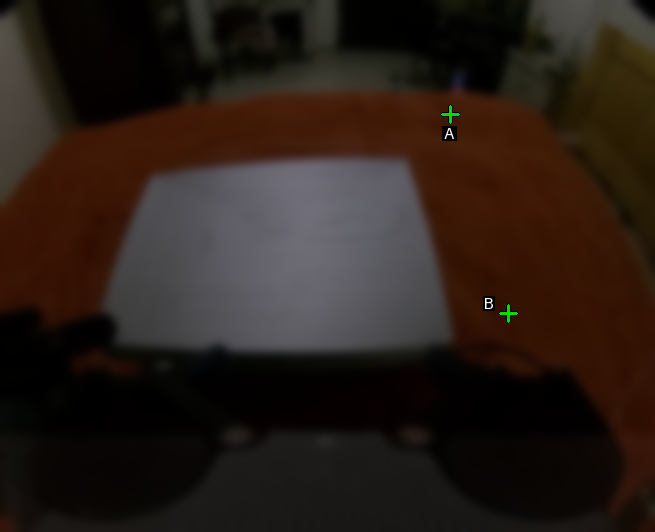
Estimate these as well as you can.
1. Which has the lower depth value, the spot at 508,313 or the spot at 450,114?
The spot at 508,313, I think.
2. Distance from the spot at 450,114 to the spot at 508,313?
About 61.9 cm, straight-line.
